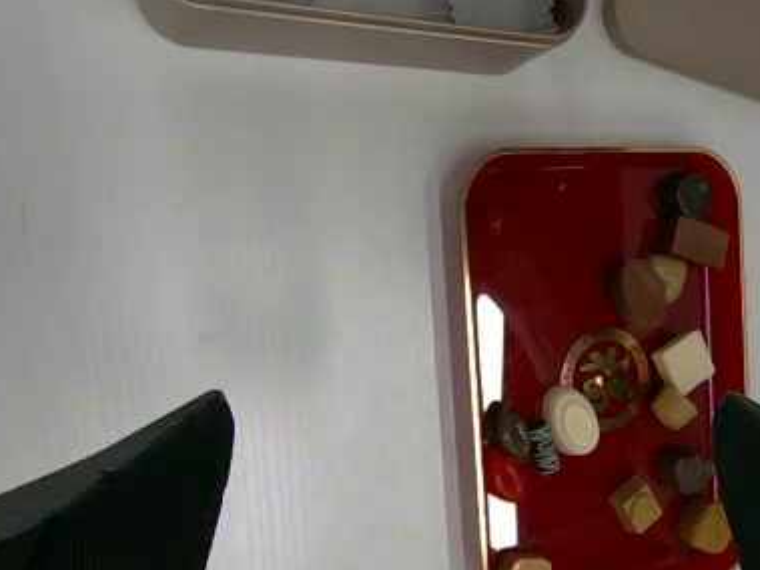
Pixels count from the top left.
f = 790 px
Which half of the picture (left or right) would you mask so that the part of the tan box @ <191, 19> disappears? left
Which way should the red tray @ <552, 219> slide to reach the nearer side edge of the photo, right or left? right
